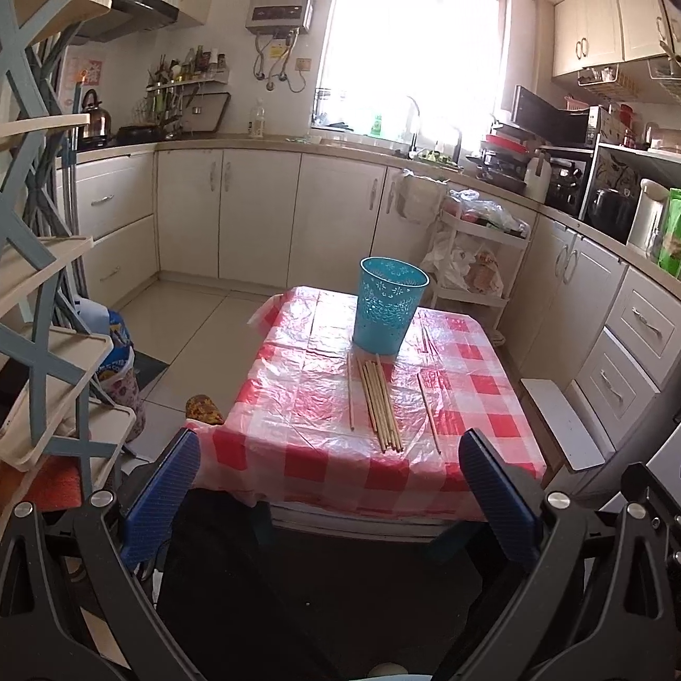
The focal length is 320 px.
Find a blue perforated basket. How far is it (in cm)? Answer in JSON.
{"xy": [392, 287], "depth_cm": 54.0}
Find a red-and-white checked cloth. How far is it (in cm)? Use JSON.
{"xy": [284, 443], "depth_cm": 41.3}
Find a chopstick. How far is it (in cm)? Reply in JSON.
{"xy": [418, 372], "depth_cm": 60.0}
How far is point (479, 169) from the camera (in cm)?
125.3
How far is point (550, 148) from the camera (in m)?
1.21
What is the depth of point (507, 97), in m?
1.29
